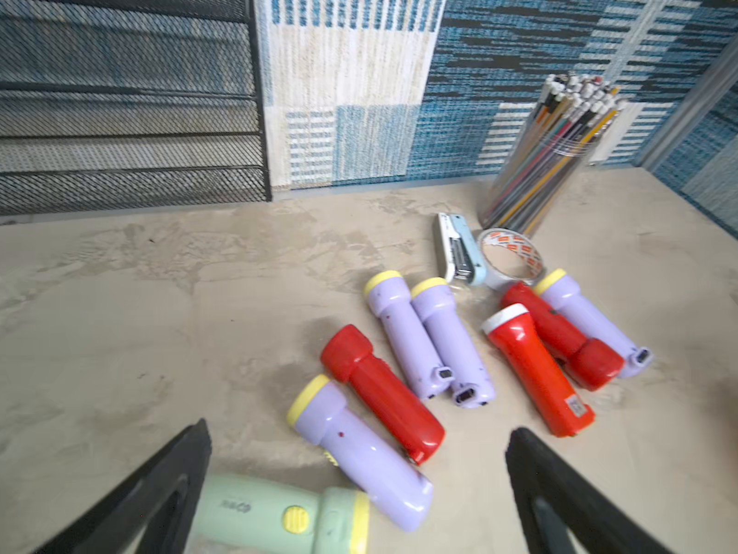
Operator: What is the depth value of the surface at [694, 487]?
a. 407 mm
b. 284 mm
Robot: b. 284 mm
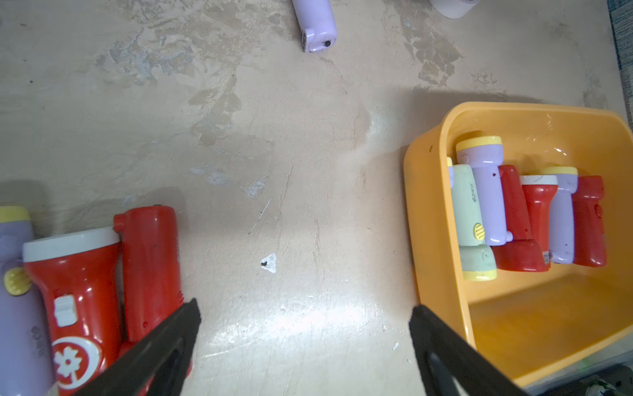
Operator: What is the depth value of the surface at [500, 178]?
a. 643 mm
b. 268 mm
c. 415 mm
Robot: b. 268 mm
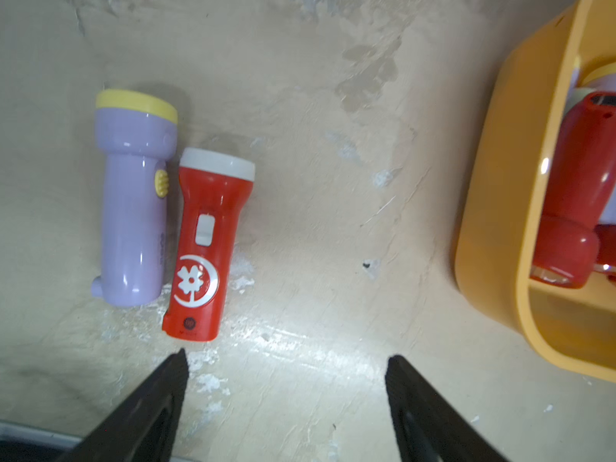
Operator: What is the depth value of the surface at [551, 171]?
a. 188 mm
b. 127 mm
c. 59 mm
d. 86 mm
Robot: a. 188 mm
